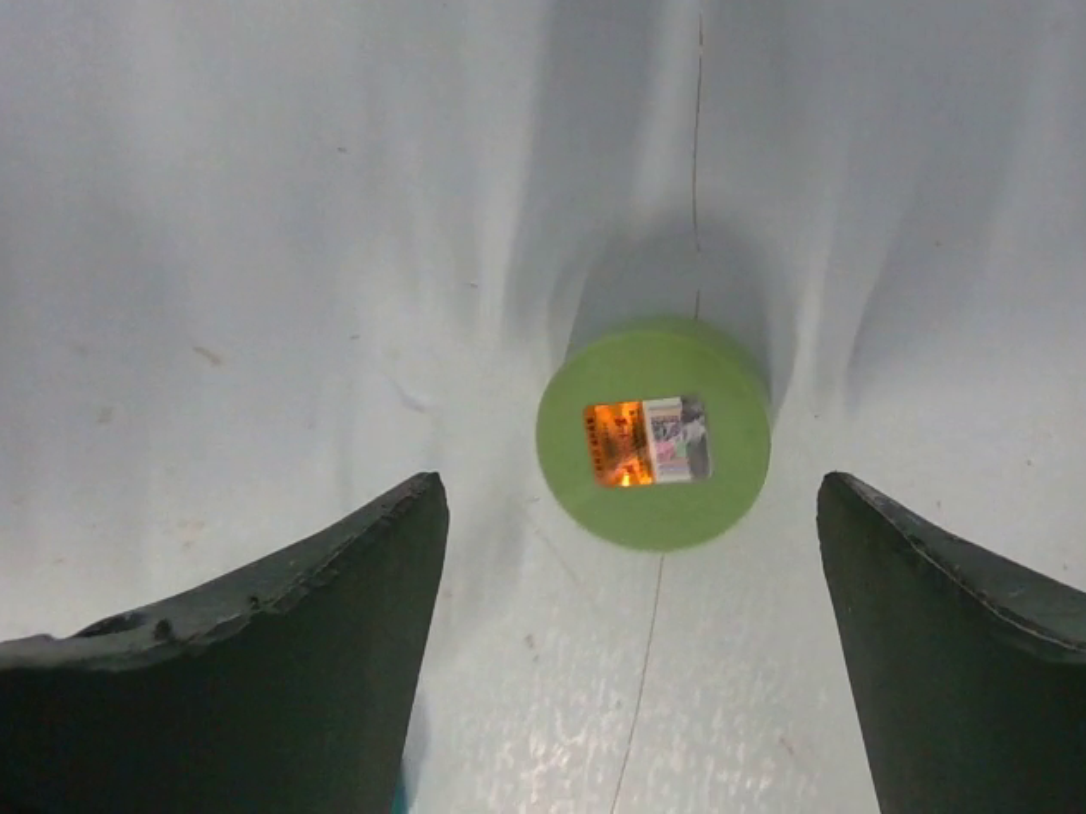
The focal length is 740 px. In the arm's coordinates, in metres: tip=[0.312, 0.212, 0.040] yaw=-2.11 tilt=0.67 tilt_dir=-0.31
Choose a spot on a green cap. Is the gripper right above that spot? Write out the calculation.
Green cap: pixel (655, 433)
Where the gripper would land: (638, 479)
Gap right in the picture: about 0.003 m
Gap up in the picture: about 0.010 m
Picture right, in the arm's axes = (cos(yaw), sin(yaw)) = (cos(-2.11), sin(-2.11)) = (-0.513, -0.858)
Picture up, in the arm's axes = (-sin(yaw), cos(yaw)) = (0.858, -0.513)
Move = gap right * picture right + gap up * picture up = 0.003 * (-0.513, -0.858) + 0.010 * (0.858, -0.513) = (0.007, -0.008) m
Goal = tip + move = (0.312, 0.212) + (0.007, -0.008) = (0.319, 0.204) m
Distance to move = sqrt(0.007^2 + (-0.008)^2) = 0.011 m
Lined up (within 0.02 m)? 0.011 < 0.02, so yes
